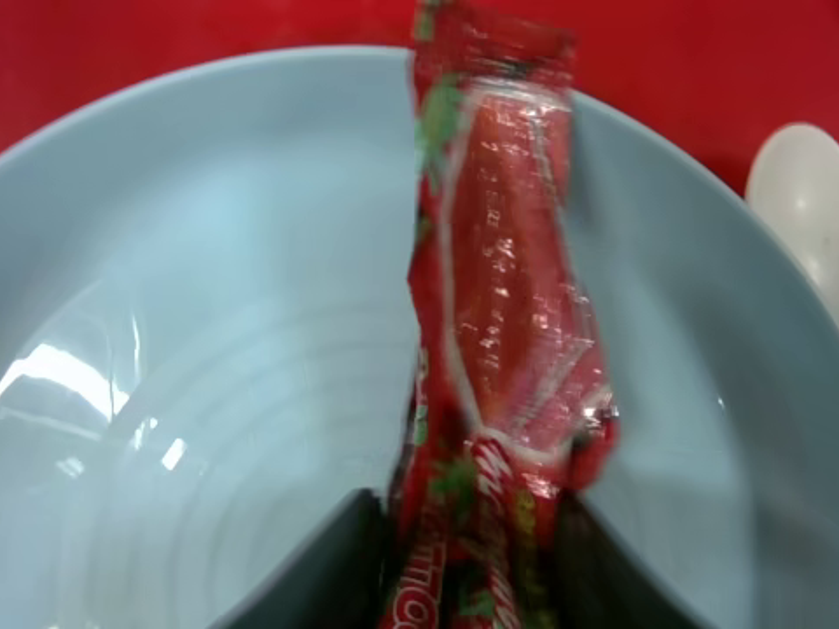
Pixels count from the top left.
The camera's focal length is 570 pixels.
(1) In which direction and by how much should the end effector translate sideways to align with the plate seen at (165, 338)? [millimeters] Digits only. Positive means right.
Solution: -60
(2) What's the along-axis gap between the gripper tips and the plate seen at (165, 338)? [millimeters] Digits only.
Solution: 27
(3) Need the vertical delta between the gripper's pointing axis and the plate seen at (165, 338) in tool coordinates. [millimeters] Digits only. Use signs: + is up.
Solution: 20
